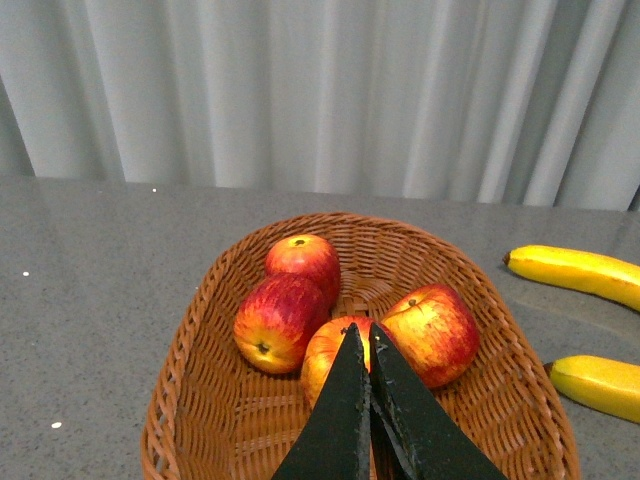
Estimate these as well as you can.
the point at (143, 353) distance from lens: 0.338m
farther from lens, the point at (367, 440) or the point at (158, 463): the point at (158, 463)
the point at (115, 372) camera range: 0.320m
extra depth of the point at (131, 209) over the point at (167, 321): 0.198m
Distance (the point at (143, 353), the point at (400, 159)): 0.457m
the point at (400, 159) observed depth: 0.623m
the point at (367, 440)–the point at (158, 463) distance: 0.172m
